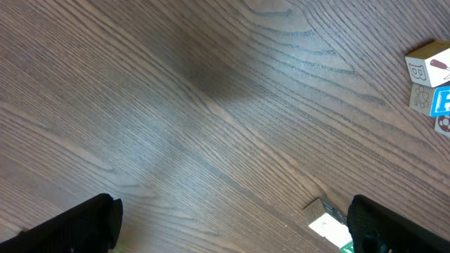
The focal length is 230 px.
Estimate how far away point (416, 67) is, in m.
0.221
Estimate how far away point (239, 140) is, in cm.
28.0
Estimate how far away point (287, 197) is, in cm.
31.1
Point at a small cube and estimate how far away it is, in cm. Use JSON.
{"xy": [429, 60], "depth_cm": 20.6}
